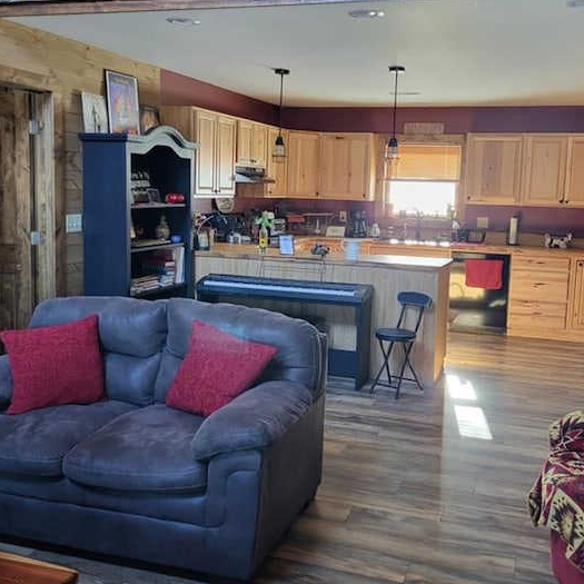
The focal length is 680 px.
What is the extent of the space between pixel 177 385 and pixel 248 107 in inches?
213

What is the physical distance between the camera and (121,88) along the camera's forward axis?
18.2 feet

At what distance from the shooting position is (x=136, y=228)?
5795mm

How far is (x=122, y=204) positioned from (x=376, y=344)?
2.24 m

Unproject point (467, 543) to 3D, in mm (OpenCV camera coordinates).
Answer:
(772, 1103, 2987)

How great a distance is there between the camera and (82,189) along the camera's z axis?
514cm

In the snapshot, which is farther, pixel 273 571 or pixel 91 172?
pixel 91 172

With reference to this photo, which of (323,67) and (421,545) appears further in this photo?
(323,67)

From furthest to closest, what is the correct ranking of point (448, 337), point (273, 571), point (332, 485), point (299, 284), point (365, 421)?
point (448, 337)
point (299, 284)
point (365, 421)
point (332, 485)
point (273, 571)

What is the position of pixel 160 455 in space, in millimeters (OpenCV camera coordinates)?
(-502, 626, 2648)

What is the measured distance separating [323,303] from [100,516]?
2787mm

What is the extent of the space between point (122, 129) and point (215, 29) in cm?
143

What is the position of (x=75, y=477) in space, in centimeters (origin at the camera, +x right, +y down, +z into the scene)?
(-84, 72, 269)

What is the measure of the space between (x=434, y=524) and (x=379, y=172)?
5959 mm

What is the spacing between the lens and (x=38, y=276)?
4987 millimetres

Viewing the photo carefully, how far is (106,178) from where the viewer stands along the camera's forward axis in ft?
16.5

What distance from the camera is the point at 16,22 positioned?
4.44 m

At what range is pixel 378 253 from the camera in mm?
7826

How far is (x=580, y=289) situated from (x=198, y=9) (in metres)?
5.05

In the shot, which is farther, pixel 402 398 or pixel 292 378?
pixel 402 398

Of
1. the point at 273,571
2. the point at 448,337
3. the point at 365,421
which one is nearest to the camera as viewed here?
the point at 273,571

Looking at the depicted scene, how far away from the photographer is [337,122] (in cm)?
859

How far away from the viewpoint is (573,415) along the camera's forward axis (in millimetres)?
2869
